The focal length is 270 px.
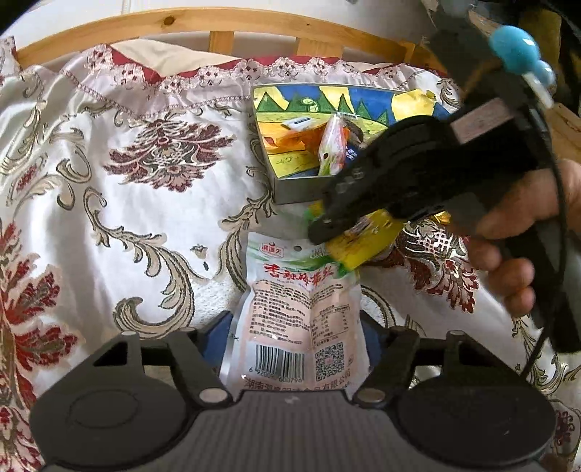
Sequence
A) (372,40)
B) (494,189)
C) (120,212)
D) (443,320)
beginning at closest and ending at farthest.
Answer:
(494,189), (443,320), (120,212), (372,40)

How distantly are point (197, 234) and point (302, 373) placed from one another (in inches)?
5.61

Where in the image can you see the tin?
(268,159)

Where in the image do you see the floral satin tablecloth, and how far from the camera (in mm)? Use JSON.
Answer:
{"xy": [127, 181], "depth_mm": 242}

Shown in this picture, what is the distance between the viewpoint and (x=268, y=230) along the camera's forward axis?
239 millimetres

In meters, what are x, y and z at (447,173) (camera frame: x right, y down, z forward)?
(0.069, -0.035, 0.102)

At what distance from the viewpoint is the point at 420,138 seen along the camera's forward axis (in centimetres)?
9.8

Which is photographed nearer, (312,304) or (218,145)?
(312,304)

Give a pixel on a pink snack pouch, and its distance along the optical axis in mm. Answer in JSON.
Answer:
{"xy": [298, 309], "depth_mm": 159}

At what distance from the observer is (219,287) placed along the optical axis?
0.609ft

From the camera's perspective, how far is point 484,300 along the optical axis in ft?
0.692

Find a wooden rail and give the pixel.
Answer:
[181,25]

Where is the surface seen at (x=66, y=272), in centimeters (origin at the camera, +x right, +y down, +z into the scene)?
(-14.7, 1.3, 12.8)

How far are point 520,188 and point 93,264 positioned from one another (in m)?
0.262

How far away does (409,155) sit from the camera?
101 mm

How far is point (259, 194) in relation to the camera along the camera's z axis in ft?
0.880

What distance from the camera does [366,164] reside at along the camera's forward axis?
121 mm

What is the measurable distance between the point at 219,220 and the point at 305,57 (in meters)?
0.386

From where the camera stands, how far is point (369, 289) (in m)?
0.182

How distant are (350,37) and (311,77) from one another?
0.210 metres

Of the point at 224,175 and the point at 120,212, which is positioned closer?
the point at 120,212
